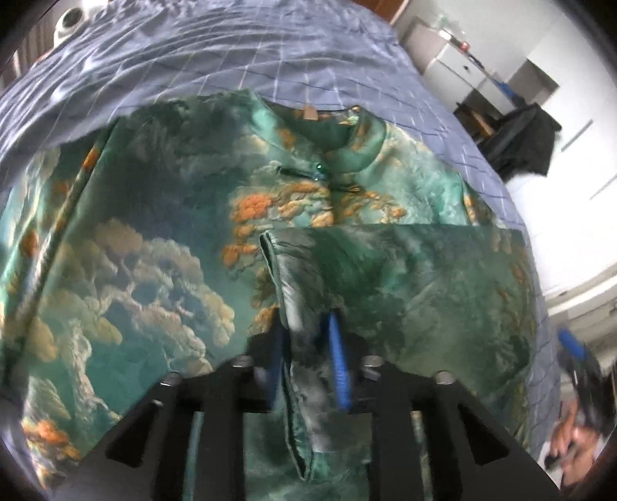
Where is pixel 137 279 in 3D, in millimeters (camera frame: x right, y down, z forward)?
(-105, 14, 121)

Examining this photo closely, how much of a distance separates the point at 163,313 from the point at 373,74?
63.5 centimetres

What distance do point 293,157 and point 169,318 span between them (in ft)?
0.522

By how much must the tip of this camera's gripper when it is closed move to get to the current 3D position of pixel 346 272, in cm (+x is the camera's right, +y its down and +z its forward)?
(2.2, -2.6, 0.7)

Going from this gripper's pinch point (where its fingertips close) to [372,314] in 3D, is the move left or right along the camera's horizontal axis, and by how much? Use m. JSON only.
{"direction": "right", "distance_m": 0.038}

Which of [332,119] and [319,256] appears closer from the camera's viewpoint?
[319,256]

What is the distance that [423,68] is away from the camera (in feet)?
3.407

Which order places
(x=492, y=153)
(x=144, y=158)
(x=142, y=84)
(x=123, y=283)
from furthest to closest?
(x=492, y=153) > (x=142, y=84) > (x=144, y=158) > (x=123, y=283)

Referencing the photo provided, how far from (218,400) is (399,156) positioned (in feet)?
0.930

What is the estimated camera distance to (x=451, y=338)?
0.510 ft

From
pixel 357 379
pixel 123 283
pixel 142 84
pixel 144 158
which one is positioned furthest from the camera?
pixel 142 84

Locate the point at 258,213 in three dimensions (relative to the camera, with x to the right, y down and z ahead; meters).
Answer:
(-0.036, -0.032, 0.171)

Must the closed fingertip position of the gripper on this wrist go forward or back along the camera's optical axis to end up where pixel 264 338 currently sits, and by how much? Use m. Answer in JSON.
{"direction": "back", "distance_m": 0.038}

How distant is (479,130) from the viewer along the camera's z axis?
138.8 centimetres

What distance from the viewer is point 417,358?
0.136 m

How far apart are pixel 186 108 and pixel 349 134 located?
17.9cm

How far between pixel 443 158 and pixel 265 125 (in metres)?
0.314

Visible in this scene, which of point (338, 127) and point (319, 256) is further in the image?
point (338, 127)

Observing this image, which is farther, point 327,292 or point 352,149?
point 352,149

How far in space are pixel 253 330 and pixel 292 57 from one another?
0.497 metres

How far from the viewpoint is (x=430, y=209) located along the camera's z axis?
23.6 cm

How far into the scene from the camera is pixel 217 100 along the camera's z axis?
0.199 metres

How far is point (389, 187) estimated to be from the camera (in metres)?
0.227

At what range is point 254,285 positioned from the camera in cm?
14.9

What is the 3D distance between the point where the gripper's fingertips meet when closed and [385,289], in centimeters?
5.3

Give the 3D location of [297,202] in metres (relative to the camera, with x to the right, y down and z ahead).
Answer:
(-0.008, -0.042, 0.183)

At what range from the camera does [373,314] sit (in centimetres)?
13.7
